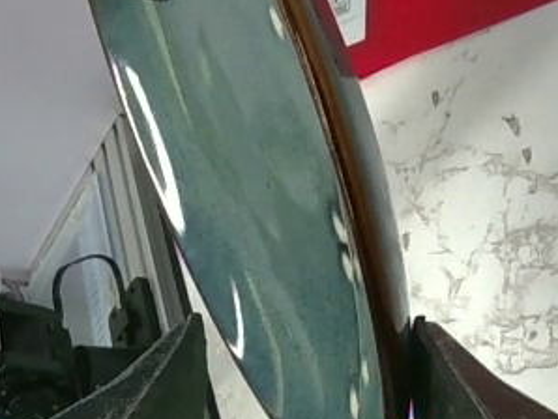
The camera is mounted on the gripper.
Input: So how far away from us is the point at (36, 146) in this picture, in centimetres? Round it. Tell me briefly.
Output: The point at (36, 146) is at a depth of 82 cm.
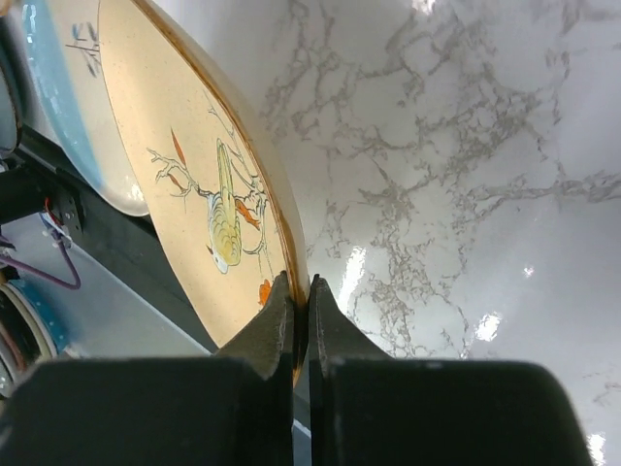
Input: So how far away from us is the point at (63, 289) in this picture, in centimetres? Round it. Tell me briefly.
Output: The point at (63, 289) is at a depth of 68 cm.
